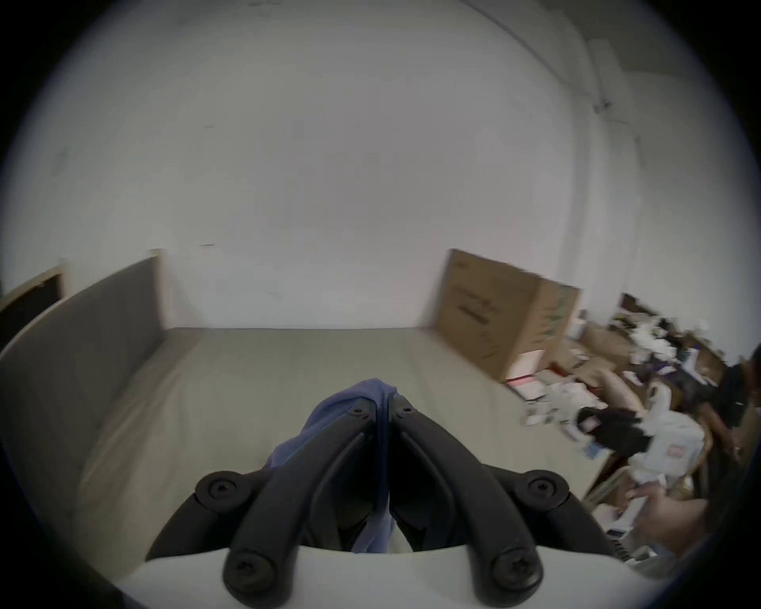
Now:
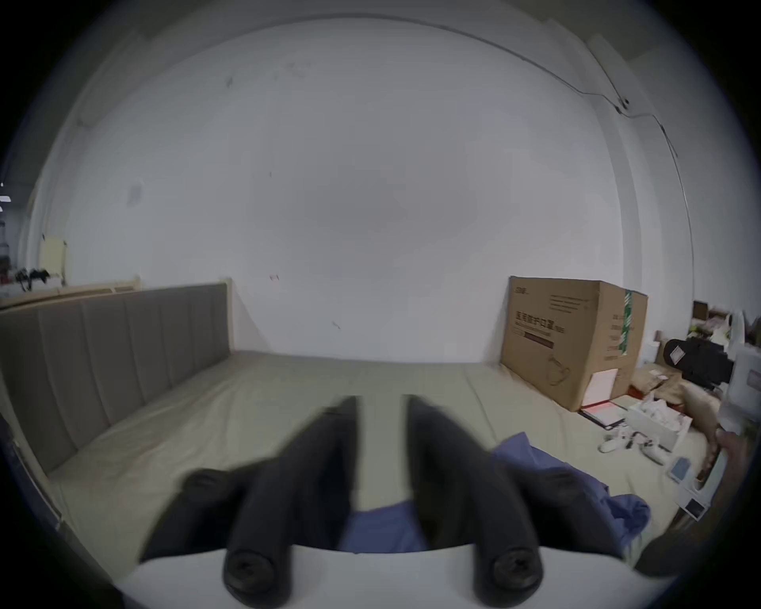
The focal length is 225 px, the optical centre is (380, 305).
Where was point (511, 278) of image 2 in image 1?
[453, 251]
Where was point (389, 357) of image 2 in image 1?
[328, 324]
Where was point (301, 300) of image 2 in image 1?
[236, 269]
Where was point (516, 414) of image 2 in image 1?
[451, 386]
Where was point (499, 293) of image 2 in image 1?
[439, 263]
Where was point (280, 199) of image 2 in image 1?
[214, 155]
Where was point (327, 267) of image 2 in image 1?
[264, 232]
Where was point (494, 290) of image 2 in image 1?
[434, 260]
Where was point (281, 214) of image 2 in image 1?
[214, 172]
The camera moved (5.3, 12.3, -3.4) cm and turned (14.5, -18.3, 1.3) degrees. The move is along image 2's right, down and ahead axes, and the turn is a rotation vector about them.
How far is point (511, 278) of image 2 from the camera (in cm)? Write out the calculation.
Same point in image 1: (453, 251)
Lens distortion: too large to triangulate
Estimated depth: about 114.6 cm
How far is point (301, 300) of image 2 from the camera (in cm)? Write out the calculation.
Same point in image 1: (236, 269)
Lens distortion: too large to triangulate
Estimated depth: about 108.9 cm
